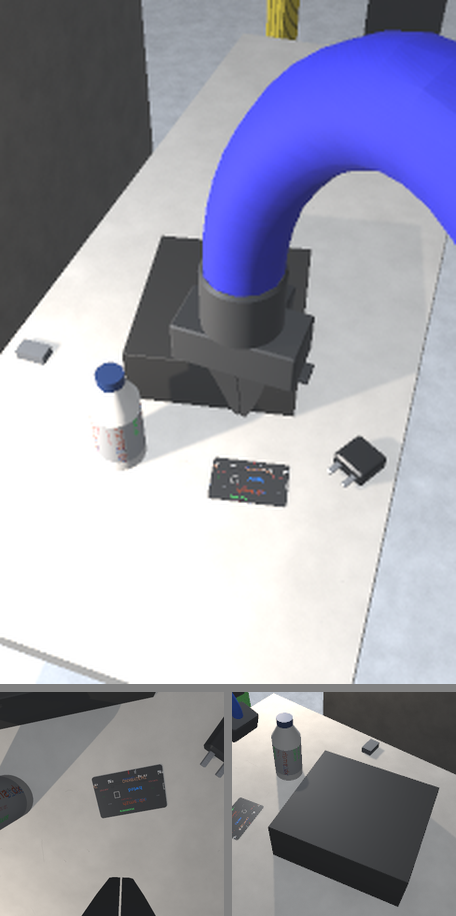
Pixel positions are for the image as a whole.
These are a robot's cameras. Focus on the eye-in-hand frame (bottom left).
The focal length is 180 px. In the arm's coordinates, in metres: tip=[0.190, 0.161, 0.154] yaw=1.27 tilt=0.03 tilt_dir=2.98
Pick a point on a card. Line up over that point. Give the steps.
Card: pixel (130, 791)
Where the gripper would land: (124, 805)
Offset right in the image: about 0.007 m
Offset up in the image: about 0.019 m
Image right, in the arm's axes = (cos(yaw), sin(yaw)) = (cos(1.27), sin(1.27)) = (0.296, 0.955)
Image up, in the arm's axes = (-sin(yaw), cos(yaw)) = (-0.955, 0.296)
Move = offset right * image right + offset up * image up = 0.007 * (0.296, 0.955) + 0.019 * (-0.955, 0.296) = (-0.016, 0.012) m
Goal = tip + move = (0.190, 0.161) + (-0.016, 0.012) = (0.174, 0.173) m
Distance to move = sqrt((-0.016)^2 + 0.012^2) = 0.02000 m
Lined up to begin with (within 0.02 m)? 0.02000 >= 0.02, so no
